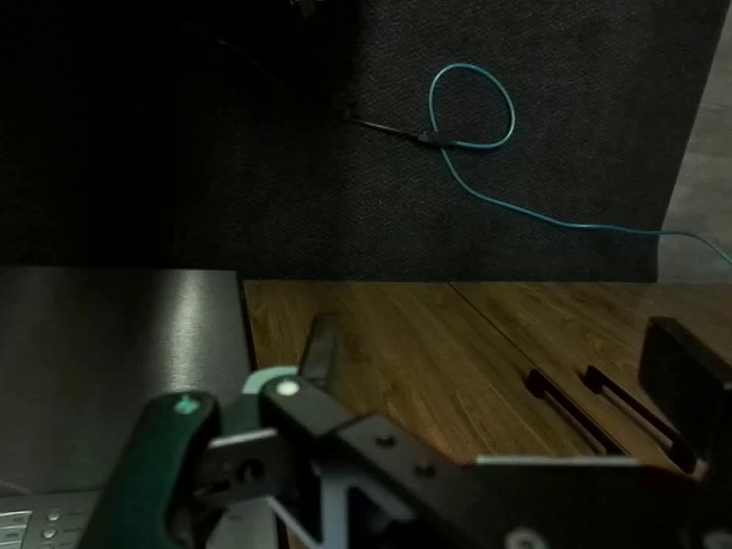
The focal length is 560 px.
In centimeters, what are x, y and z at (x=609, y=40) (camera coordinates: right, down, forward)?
(55.3, -53.2, 125.5)

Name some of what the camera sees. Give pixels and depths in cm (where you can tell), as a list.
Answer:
- dark mat [198,153]: 108.8 cm
- cable [549,219]
- wooden cabinet doors [389,358]: 90.0 cm

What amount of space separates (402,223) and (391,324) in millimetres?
316

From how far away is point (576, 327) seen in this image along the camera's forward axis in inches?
44.00

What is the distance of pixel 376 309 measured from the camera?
109.4cm

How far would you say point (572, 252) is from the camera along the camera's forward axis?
1.427 metres

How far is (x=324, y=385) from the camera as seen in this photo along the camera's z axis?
0.126m

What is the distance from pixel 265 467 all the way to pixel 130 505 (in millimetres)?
35

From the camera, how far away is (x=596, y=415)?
2.615 ft

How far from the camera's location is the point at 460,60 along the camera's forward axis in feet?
3.879

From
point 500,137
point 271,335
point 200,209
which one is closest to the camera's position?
point 271,335

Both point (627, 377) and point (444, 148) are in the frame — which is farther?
point (444, 148)

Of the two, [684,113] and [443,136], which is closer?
[443,136]

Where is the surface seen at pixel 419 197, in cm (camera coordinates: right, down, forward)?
(12.2, -17.3, 125.9)

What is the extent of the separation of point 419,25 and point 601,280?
2.668 feet

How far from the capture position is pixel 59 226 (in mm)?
1062

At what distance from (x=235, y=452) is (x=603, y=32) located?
139.1 cm

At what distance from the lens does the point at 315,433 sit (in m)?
0.097
